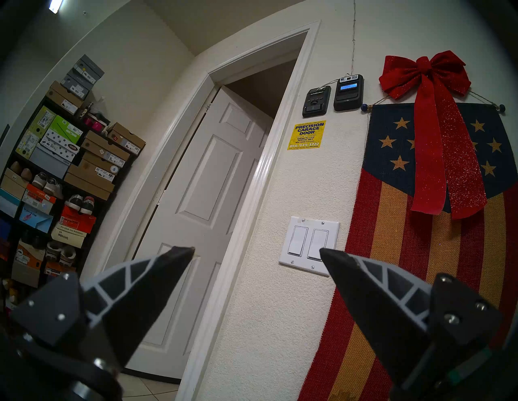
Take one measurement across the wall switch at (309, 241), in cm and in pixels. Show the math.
Real size ≈ 11.2 cm
Endpoints: (302, 270), (315, 219)
Size in pixels = √((315 − 302)² + (270 − 219)²) = 53 px
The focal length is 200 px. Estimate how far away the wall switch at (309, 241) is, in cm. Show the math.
Depth = focal length × real size ÷ size in pixels = 200 × 11.2 ÷ 53 = 42.3 cm
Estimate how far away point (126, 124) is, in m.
1.426
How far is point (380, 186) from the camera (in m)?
0.388
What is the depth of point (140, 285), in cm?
7.0
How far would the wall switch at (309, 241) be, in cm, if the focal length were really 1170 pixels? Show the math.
Depth = focal length × real size ÷ size in pixels = 1170 × 11.2 ÷ 53 = 247.2 cm
